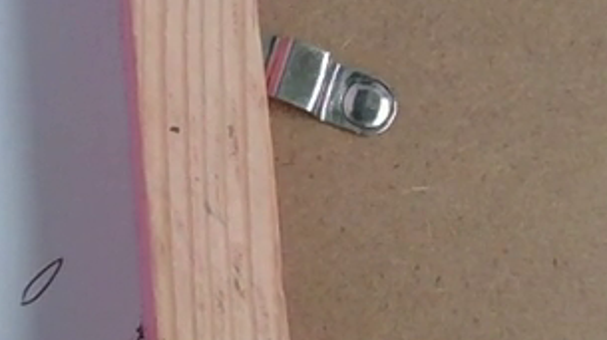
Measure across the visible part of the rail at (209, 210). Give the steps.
Real size ≈ 1.4 cm
Edges: (148, 216), (277, 204)
Size in the image = sqrt((277 - 148)^2 + (216 - 204)^2) = 130 px
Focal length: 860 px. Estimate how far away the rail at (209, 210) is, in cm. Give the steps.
Depth = focal length * real size / size in the image = 860 * 1.4 / 130 = 9.3 cm
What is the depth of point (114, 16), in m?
0.114
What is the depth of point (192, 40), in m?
0.097
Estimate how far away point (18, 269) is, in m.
0.108
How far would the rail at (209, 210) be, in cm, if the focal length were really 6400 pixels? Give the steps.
Depth = focal length * real size / size in the image = 6400 * 1.4 / 130 = 68.9 cm
